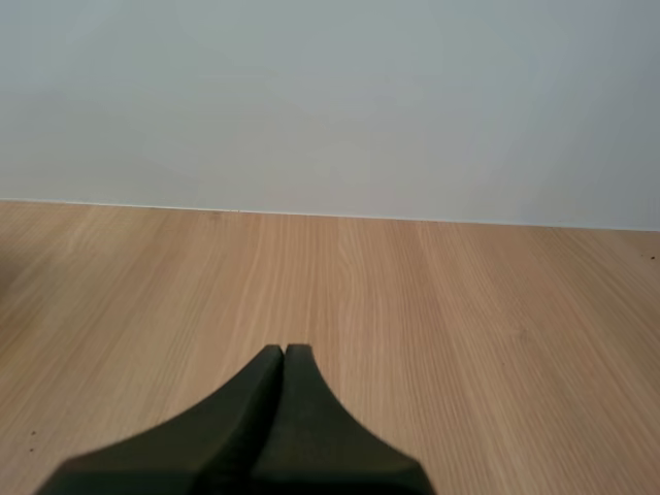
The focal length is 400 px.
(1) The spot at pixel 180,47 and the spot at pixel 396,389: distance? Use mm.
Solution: 322 millimetres
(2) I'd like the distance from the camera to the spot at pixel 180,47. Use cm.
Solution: 33.6 centimetres
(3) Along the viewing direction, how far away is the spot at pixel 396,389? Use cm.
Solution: 25.7 centimetres
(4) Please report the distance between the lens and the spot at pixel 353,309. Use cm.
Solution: 31.6 centimetres
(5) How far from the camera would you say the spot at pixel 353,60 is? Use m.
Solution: 0.342 metres
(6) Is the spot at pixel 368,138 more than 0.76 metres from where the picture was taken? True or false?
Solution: false
